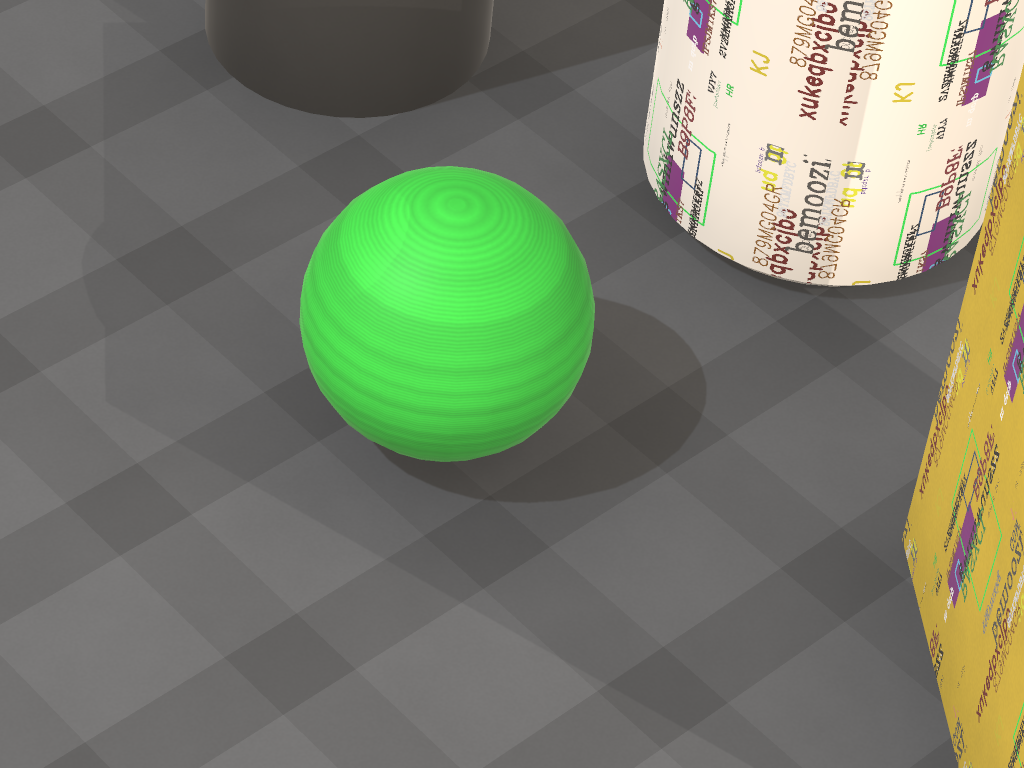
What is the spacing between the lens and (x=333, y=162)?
78.0cm

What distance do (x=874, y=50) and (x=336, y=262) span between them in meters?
0.134

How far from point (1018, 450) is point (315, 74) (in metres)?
0.247

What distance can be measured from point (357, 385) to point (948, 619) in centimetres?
13.8

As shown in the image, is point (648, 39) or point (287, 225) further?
point (648, 39)

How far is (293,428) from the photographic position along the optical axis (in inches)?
28.09

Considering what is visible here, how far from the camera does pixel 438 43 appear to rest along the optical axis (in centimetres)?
78.6

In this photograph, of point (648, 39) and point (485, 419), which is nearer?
point (485, 419)

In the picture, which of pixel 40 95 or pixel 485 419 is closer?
pixel 485 419

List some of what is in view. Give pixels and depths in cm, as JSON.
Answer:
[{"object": "ball", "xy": [447, 314], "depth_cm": 66.3}]

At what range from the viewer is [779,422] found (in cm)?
72.8

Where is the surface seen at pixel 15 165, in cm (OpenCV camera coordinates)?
(-12.4, -5.5, 77.0)

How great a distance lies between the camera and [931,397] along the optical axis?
738 mm

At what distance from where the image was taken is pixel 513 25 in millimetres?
825

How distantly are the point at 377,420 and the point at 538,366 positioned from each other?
0.038 meters

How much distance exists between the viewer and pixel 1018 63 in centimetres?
73.3

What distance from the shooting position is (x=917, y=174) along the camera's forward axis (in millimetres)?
732

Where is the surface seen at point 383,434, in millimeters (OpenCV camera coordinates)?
(-28, 11, 682)
